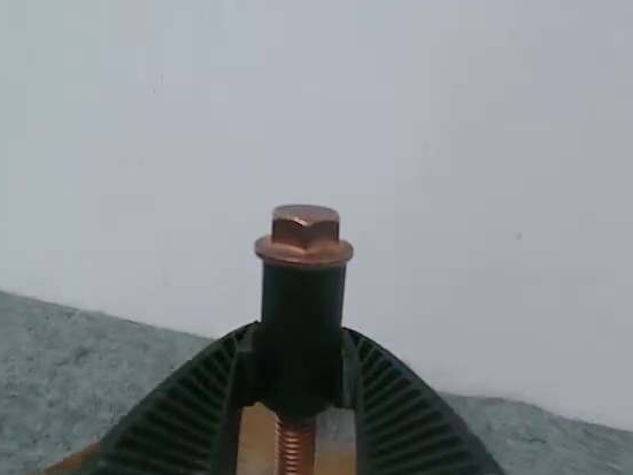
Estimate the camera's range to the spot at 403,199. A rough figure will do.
I'd say 365 millimeters.
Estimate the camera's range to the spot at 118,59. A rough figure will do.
I'd say 364 millimeters.
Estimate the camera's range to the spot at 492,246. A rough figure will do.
I'd say 366 millimeters.
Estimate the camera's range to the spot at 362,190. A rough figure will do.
I'd say 367 millimeters.
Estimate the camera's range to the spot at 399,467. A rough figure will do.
I'd say 83 millimeters.
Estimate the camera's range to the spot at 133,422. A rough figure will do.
I'd say 88 millimeters.
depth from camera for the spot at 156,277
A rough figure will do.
416 millimeters.
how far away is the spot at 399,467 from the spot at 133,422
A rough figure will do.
I'd say 44 millimeters.
